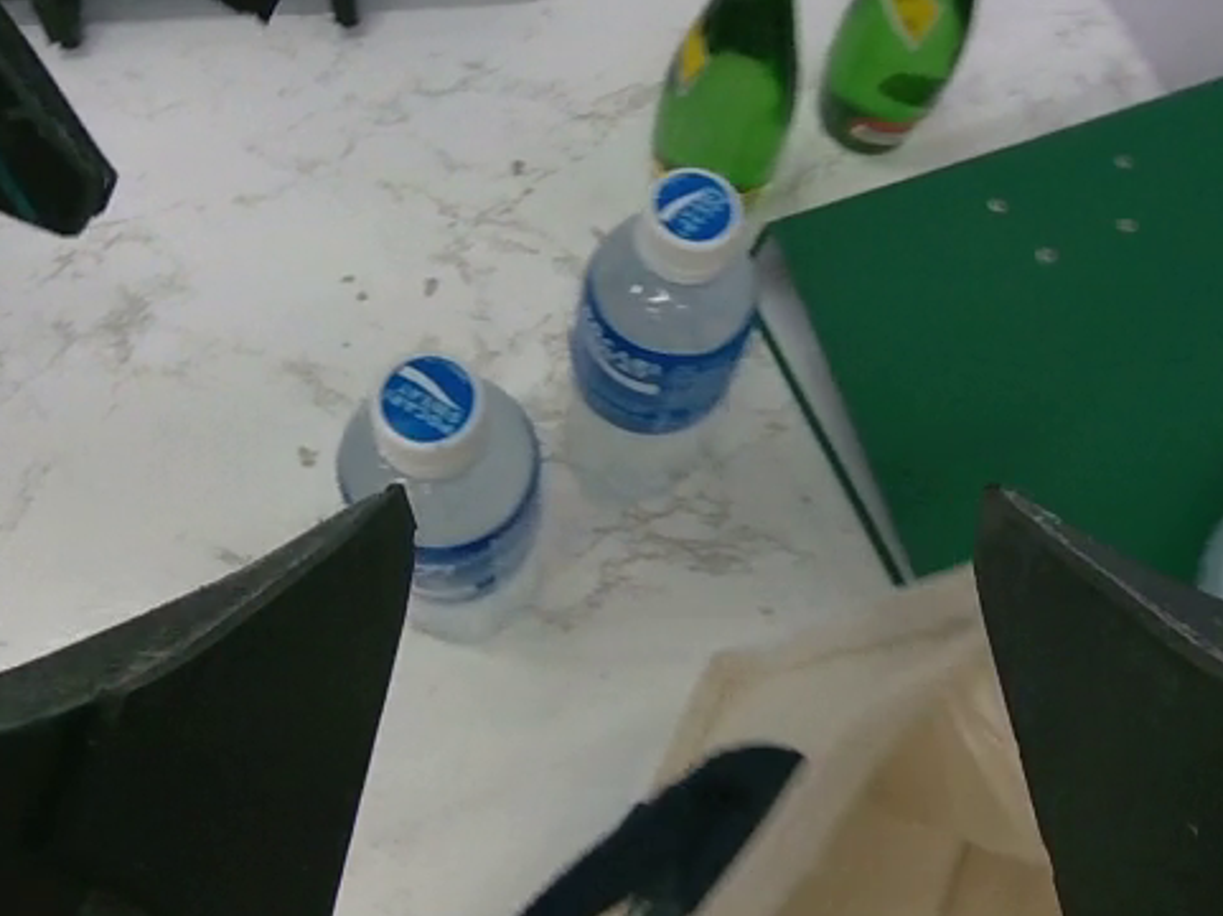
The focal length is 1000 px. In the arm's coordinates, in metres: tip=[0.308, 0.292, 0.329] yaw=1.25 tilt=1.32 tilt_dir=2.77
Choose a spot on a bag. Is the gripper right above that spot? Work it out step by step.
Bag: pixel (853, 851)
Going straight down, the gripper lands at: (561, 745)
Error right in the image ≈ 0.127 m
Error up in the image ≈ -0.042 m
Image right, in the arm's axes = (cos(yaw), sin(yaw)) = (cos(1.25), sin(1.25)) = (0.315, 0.949)
Image up, in the arm's axes = (-sin(yaw), cos(yaw)) = (-0.949, 0.315)
Move = error right × image right + error up × image up = 0.127 × (0.315, 0.949) + (-0.042) × (-0.949, 0.315) = (0.080, 0.107) m
Goal = tip + move = (0.308, 0.292) + (0.080, 0.107) = (0.388, 0.399) m
Length of the move = √(0.080² + 0.107²) = 0.134 m
Lined up (within 0.02 m)? 0.134 ≥ 0.02, so no
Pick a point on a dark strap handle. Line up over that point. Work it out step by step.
Dark strap handle: pixel (677, 840)
Going straight down, the gripper lands at: (561, 745)
Error right in the image ≈ 0.012 m
Error up in the image ≈ -0.041 m
Image right, in the arm's axes = (cos(yaw), sin(yaw)) = (cos(1.25), sin(1.25)) = (0.315, 0.949)
Image up, in the arm's axes = (-sin(yaw), cos(yaw)) = (-0.949, 0.315)
Move = error right × image right + error up × image up = 0.012 × (0.315, 0.949) + (-0.041) × (-0.949, 0.315) = (0.043, -0.002) m
Goal = tip + move = (0.308, 0.292) + (0.043, -0.002) = (0.351, 0.290) m
Length of the move = √(0.043² + (-0.002)²) = 0.043 m
Lined up before the move (within 0.02 m)? 0.043 ≥ 0.02, so no
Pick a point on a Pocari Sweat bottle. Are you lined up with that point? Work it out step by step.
Pocari Sweat bottle: pixel (667, 304)
Going straight down, the gripper lands at: (561, 745)
Error right in the image ≈ 0.016 m
Error up in the image ≈ 0.116 m
Image right, in the arm's axes = (cos(yaw), sin(yaw)) = (cos(1.25), sin(1.25)) = (0.315, 0.949)
Image up, in the arm's axes = (-sin(yaw), cos(yaw)) = (-0.949, 0.315)
Move = error right × image right + error up × image up = 0.016 × (0.315, 0.949) + 0.116 × (-0.949, 0.315) = (-0.105, 0.052) m
Goal = tip + move = (0.308, 0.292) + (-0.105, 0.052) = (0.203, 0.344) m
Length of the move = √((-0.105)² + 0.052²) = 0.117 m
Lined up (within 0.02 m)? 0.117 ≥ 0.02, so no
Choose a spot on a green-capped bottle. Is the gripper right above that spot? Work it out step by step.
Green-capped bottle: pixel (898, 44)
Going straight down, the gripper lands at: (561, 745)
Error right in the image ≈ 0.144 m
Error up in the image ≈ 0.325 m
Image right, in the arm's axes = (cos(yaw), sin(yaw)) = (cos(1.25), sin(1.25)) = (0.315, 0.949)
Image up, in the arm's axes = (-sin(yaw), cos(yaw)) = (-0.949, 0.315)
Move = error right × image right + error up × image up = 0.144 × (0.315, 0.949) + 0.325 × (-0.949, 0.315) = (-0.263, 0.239) m
Goal = tip + move = (0.308, 0.292) + (-0.263, 0.239) = (0.045, 0.531) m
Length of the move = √((-0.263)² + 0.239²) = 0.355 m
Lined up (within 0.02 m)? 0.355 ≥ 0.02, so no
